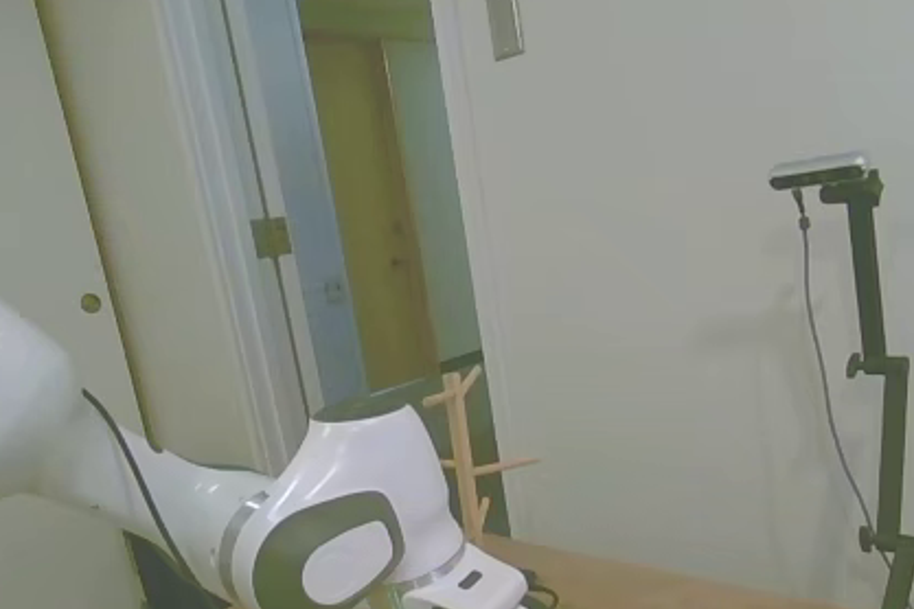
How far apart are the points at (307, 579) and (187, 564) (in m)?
0.122
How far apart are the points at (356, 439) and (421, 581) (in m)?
0.122
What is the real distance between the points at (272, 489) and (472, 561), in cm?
16.5
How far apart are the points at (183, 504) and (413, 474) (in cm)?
16.8
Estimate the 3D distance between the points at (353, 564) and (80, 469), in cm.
18.4
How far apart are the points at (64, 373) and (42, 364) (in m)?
0.016
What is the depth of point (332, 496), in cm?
58.4
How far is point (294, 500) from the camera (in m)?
0.574
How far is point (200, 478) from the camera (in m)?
0.635
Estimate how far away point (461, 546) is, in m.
0.671
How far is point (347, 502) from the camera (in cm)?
58.3
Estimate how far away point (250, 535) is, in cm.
56.4
